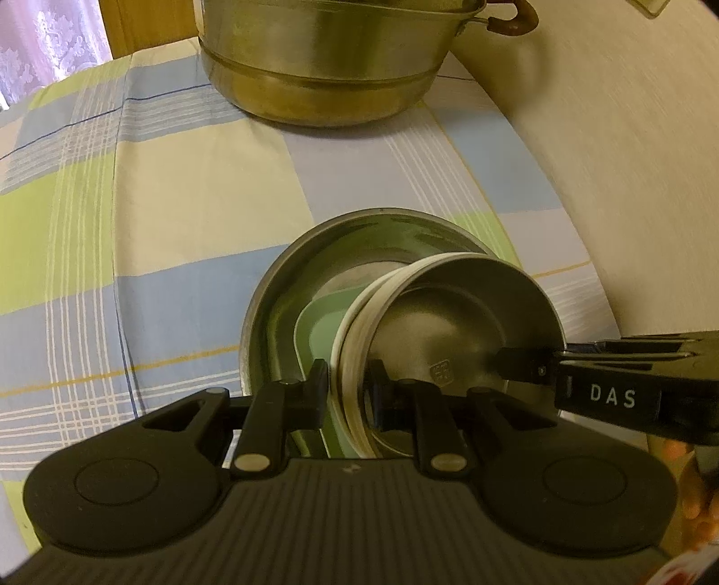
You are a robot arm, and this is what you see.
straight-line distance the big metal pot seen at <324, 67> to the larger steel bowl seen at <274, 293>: 17.4 centimetres
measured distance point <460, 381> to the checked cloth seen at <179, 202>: 25.1 centimetres
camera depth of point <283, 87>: 23.5 centimetres
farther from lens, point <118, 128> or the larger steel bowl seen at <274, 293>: point <118, 128>
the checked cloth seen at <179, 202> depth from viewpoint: 24.9 centimetres
